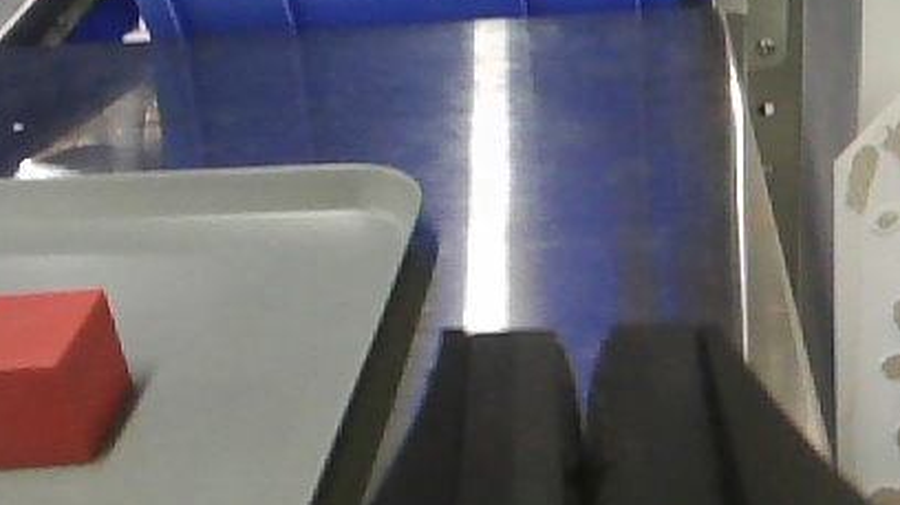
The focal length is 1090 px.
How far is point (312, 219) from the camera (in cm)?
41.5
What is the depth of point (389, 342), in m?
0.350
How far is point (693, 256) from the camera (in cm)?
38.5
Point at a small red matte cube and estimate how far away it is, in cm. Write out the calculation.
Pixel: (31, 380)
Edge pixels: (24, 295), (36, 464)
Size in the image = sqrt((36 - 24)^2 + (464 - 295)^2) = 169 px
True size: about 4.8 cm
Distance = focal length * true size / size in the image = 1090 * 4.8 / 169 = 31.0 cm
